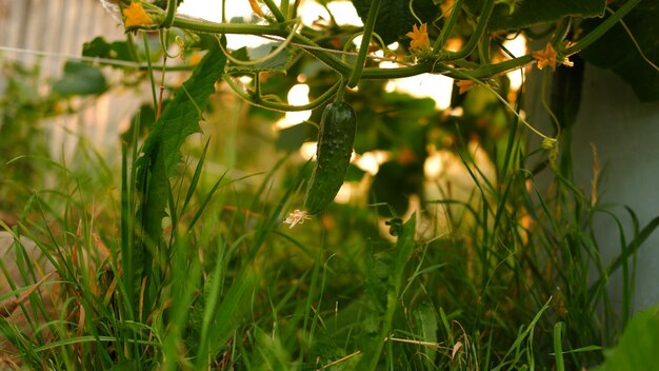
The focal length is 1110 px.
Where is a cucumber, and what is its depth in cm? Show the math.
Pixel: (331, 155)
Edge pixels: (316, 213), (344, 101)
Span in pixels = √((344 - 316)² + (213 - 101)²) = 115 px
Physical span ≈ 9.1 cm
Depth = focal length · physical span / span in pixels = 1110 · 9.1 / 115 = 87.8 cm
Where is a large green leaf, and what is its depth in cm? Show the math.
Pixel: (172, 143)
Edge pixels: (134, 266), (216, 44)
Span in pixels = √((216 - 134)² + (266 - 44)²) = 237 px
Physical span ≈ 19.0 cm
Depth = focal length · physical span / span in pixels = 1110 · 19.0 / 237 = 89.0 cm
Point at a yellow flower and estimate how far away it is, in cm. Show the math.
Pixel: (550, 58)
Edge pixels: (533, 54), (573, 63)
Span in pixels = √((573 - 533)² + (63 - 54)²) = 41 px
Physical span ≈ 3.4 cm
Depth = focal length · physical span / span in pixels = 1110 · 3.4 / 41 = 92.0 cm
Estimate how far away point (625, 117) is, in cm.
106.7
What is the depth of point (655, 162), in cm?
101.4
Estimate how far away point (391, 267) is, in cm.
86.5
